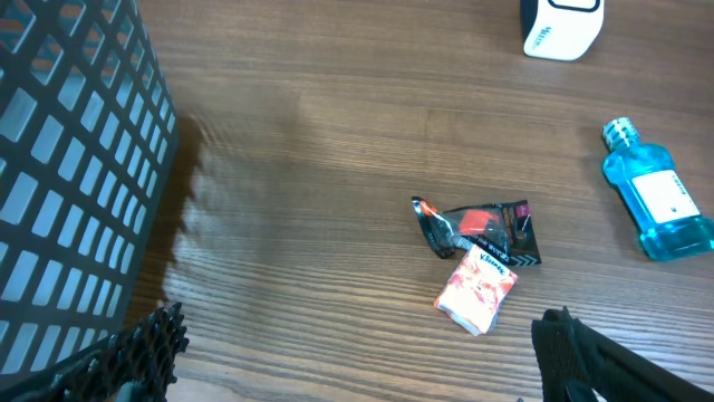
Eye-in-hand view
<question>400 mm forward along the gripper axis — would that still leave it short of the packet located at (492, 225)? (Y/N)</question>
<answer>N.</answer>
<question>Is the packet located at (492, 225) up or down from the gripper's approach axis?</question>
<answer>Down.</answer>
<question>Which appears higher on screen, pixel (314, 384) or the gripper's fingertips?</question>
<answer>The gripper's fingertips.</answer>
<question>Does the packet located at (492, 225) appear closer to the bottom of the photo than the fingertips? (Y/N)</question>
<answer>N.</answer>
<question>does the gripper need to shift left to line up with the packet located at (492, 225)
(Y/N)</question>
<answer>N.</answer>
